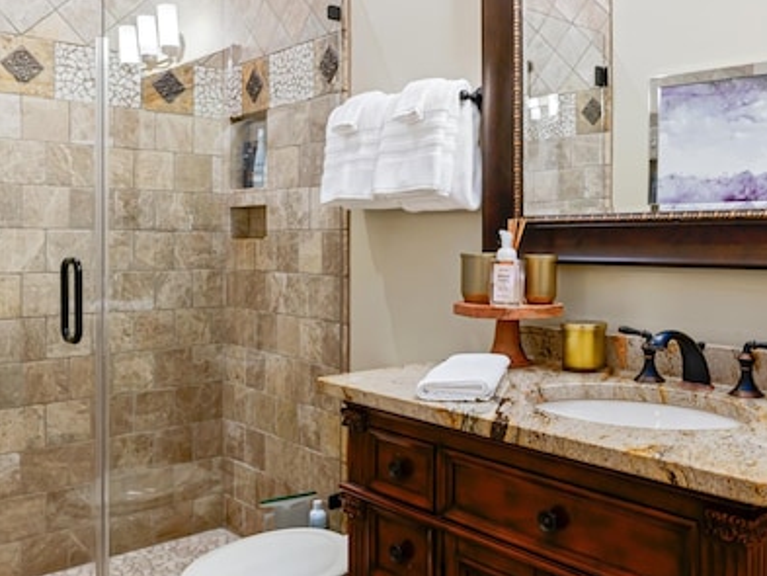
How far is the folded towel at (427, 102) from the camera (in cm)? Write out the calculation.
Opposite edges: (396, 101), (472, 92)
Physical size ≈ 20.8 cm
Size in the image = √((472 − 396)² + (101 − 92)²) = 77 px
Focal length ≈ 740 px
Depth = focal length × physical size / size in the image = 740 × 20.8 / 77 = 199.9 cm
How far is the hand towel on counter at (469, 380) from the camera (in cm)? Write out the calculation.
Opposite edges: (421, 378), (503, 378)
Physical size ≈ 16.0 cm
Size in the image = 503 − 421 = 82 px
Depth = focal length × physical size / size in the image = 740 × 16.0 / 82 = 144.4 cm
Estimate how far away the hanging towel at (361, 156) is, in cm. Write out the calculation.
Opposite edges: (364, 92), (342, 206)
Physical size ≈ 34.4 cm
Size in the image = √((364 − 342)² + (206 − 92)²) = 116 px
Depth = focal length × physical size / size in the image = 740 × 34.4 / 116 = 219.4 cm
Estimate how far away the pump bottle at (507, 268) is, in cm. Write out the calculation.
Opposite edges: (507, 229), (507, 306)
Physical size ≈ 18.2 cm
Size in the image = 306 − 229 = 77 px
Depth = focal length × physical size / size in the image = 740 × 18.2 / 77 = 174.9 cm
